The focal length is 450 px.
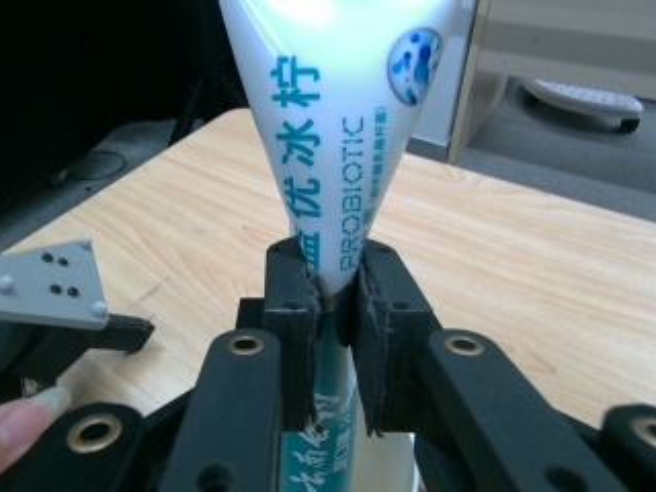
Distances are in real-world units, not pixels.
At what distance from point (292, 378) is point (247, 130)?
478 millimetres

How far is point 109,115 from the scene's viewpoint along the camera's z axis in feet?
4.727

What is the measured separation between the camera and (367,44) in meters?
0.063

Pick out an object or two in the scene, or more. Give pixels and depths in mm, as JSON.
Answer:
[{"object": "white toothpaste tube", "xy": [337, 101], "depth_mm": 66}]

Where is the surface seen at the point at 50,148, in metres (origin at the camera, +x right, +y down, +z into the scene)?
(-0.871, -0.306, 1.321)

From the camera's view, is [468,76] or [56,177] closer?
[468,76]

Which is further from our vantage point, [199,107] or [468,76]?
[199,107]

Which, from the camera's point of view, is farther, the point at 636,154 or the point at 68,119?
the point at 636,154

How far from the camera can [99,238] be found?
381 millimetres

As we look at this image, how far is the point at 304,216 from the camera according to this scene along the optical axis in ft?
0.269

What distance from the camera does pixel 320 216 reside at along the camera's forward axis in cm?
8.0

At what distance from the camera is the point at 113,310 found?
0.322m

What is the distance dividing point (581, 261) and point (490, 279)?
0.075 m

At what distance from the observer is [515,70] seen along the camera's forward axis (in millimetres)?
1274

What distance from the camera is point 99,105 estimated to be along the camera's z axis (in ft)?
4.558

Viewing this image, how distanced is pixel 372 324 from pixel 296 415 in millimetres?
21

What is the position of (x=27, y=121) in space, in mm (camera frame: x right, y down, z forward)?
(-879, -364, 1224)

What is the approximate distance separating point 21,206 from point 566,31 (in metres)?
1.690
